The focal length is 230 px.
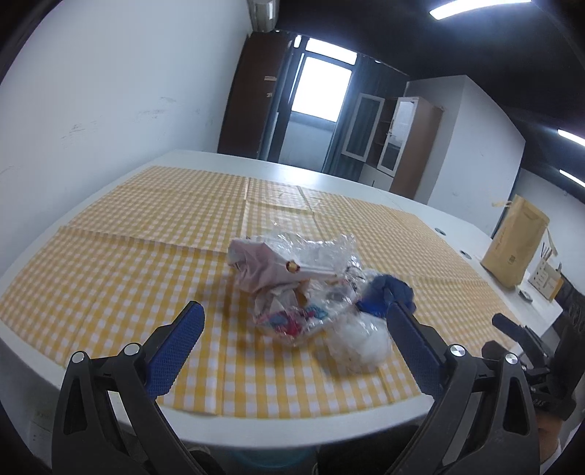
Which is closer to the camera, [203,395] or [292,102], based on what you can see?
[203,395]

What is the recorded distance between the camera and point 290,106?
2.974 meters

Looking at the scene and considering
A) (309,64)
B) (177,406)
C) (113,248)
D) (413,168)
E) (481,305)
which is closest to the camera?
(177,406)

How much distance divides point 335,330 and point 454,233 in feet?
3.552

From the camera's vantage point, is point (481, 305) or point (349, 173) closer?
point (481, 305)

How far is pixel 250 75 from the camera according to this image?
1.824 metres

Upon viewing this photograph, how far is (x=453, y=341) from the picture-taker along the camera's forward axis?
304 mm

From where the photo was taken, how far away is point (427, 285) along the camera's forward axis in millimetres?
454

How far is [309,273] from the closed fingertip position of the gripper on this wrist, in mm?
123

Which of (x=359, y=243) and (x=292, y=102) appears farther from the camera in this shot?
(x=292, y=102)

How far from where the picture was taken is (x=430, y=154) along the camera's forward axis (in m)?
2.252

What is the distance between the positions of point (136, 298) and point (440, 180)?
2.809 meters

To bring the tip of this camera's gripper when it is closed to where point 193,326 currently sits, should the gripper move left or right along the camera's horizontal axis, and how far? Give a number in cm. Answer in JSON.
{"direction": "left", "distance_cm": 5.1}

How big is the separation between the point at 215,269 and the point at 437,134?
9.575 feet

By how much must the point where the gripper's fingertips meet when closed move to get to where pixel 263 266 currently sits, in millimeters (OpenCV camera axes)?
(-36, -7, 122)

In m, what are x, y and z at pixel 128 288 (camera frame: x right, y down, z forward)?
(-0.232, 0.063, 0.243)

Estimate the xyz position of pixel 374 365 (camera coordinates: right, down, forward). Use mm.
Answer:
(97, 152, 235)

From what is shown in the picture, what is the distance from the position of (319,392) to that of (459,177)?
2914mm

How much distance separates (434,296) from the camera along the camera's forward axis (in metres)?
0.422

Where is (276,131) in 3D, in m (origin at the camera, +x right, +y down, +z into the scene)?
(-0.296, -1.708, 3.154)

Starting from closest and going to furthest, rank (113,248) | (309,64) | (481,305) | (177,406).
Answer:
(177,406) < (113,248) < (481,305) < (309,64)

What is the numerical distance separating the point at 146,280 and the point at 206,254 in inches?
4.43

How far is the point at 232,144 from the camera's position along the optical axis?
7.290 ft

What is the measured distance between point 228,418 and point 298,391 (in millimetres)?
80

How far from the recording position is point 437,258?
0.609 meters

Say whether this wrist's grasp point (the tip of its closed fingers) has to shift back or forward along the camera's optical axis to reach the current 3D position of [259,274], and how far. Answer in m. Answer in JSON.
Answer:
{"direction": "forward", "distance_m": 0.124}

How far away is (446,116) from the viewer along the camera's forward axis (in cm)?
193.6
